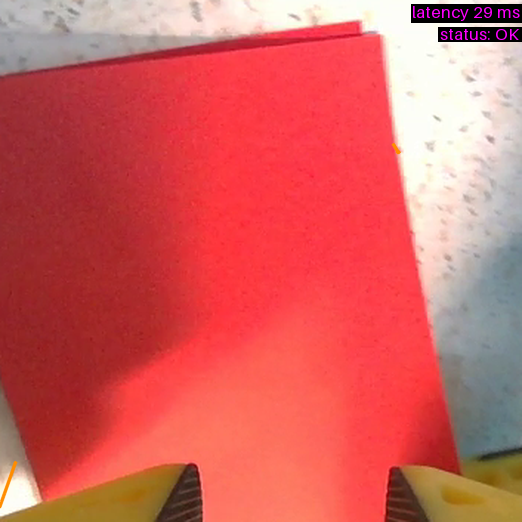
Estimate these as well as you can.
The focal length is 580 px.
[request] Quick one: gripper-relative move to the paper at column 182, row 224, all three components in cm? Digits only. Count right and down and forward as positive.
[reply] -2, -3, 3
